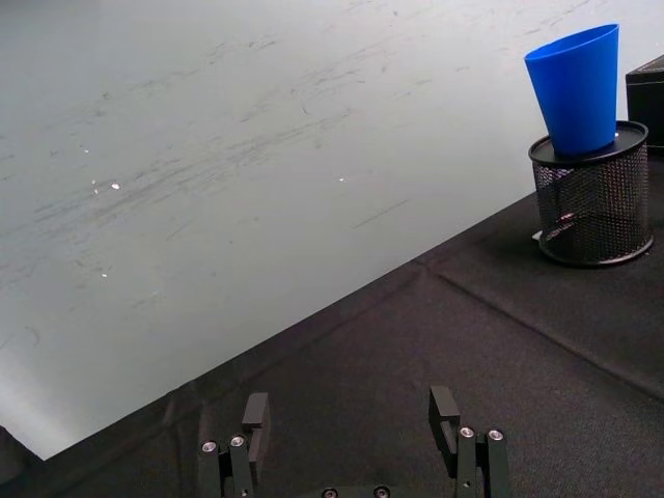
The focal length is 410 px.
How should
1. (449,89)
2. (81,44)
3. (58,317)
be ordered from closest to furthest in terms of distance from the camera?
(81,44), (58,317), (449,89)

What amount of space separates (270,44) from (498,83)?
0.412 m

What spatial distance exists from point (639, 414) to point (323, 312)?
27.9 centimetres

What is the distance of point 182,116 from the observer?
23.38 inches

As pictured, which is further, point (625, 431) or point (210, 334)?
point (210, 334)

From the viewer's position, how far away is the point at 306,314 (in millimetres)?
754

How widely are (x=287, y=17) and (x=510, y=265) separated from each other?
473 millimetres

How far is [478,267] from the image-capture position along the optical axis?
403mm

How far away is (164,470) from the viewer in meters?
0.320

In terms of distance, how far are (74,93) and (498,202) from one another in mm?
740

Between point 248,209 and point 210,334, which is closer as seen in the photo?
point 248,209

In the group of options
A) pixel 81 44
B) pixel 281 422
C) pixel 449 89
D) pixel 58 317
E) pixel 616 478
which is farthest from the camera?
pixel 449 89

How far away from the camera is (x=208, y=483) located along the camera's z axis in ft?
0.414

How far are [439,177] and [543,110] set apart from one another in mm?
430

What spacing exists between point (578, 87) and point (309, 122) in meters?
0.423

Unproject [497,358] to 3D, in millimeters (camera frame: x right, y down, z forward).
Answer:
(119, 84, 296)

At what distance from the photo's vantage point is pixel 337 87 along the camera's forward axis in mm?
648

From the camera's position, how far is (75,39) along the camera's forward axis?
0.530 meters

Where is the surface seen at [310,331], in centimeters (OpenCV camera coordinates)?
(-2.3, 9.0, 41.6)

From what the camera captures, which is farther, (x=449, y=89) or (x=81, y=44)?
(x=449, y=89)

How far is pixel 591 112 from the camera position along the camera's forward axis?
0.999 feet

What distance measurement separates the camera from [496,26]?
0.697 m

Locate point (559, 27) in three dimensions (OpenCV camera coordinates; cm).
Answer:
(41.0, -39.1, 73.5)
